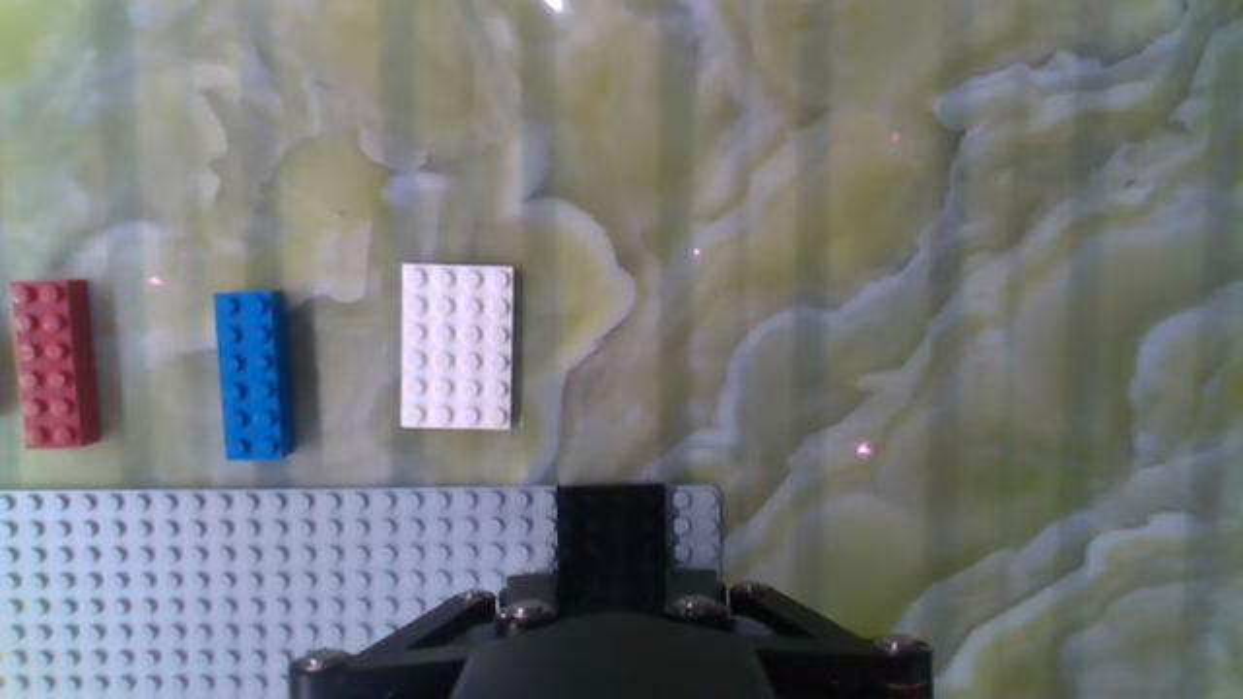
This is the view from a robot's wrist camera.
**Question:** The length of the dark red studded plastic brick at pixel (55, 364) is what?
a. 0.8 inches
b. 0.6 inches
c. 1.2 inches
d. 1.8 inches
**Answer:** d

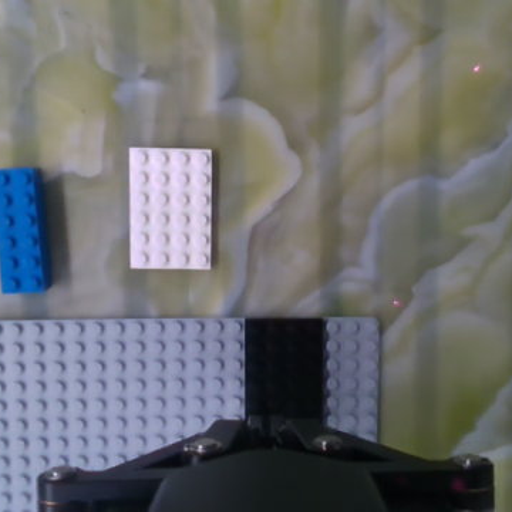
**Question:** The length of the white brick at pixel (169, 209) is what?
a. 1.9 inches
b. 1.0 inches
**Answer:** a

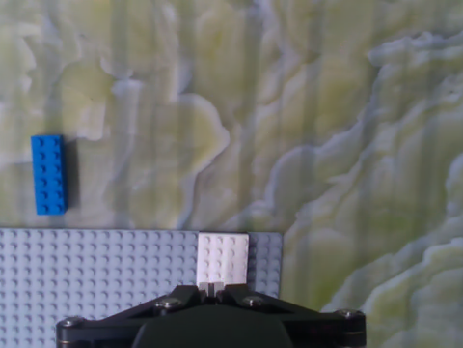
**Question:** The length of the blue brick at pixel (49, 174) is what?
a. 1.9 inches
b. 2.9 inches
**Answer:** a

